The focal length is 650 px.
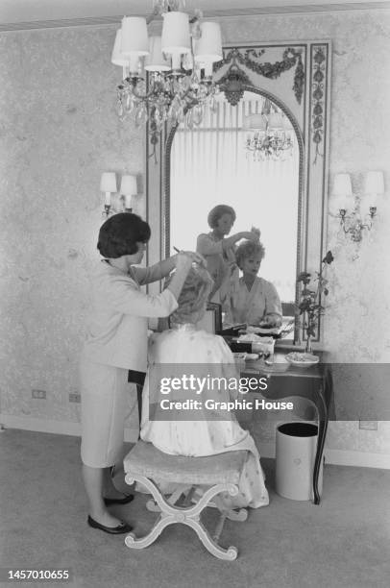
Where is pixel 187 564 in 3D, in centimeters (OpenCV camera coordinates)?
(-3, 123, 296)

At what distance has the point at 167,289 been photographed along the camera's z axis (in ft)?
9.70

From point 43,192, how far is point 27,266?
1.77 feet

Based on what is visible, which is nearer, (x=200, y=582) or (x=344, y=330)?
(x=200, y=582)

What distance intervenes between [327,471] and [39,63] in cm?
328

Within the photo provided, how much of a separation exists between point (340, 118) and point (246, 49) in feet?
2.36

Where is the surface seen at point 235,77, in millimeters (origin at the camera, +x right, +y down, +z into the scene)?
(251, -1331, 3996)

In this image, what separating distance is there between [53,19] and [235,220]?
179cm

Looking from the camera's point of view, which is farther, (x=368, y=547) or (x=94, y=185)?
(x=94, y=185)

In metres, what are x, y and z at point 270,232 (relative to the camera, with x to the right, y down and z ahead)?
(0.47, -0.38, 4.02)

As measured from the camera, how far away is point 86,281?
4523 millimetres

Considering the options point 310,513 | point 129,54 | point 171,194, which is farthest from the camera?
point 171,194

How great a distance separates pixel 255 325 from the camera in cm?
407

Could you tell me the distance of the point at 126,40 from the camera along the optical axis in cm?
270

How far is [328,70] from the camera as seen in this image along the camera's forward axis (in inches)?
153

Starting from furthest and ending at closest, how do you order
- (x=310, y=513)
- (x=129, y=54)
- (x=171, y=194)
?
(x=171, y=194)
(x=310, y=513)
(x=129, y=54)

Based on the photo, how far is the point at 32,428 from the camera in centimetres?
478

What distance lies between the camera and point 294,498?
364 cm

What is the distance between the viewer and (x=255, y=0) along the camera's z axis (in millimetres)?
3797

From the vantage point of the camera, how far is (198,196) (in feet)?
13.5

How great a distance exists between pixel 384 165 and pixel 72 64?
7.02 ft

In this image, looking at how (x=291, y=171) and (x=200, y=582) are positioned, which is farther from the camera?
(x=291, y=171)

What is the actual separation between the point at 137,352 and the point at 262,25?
7.33 ft
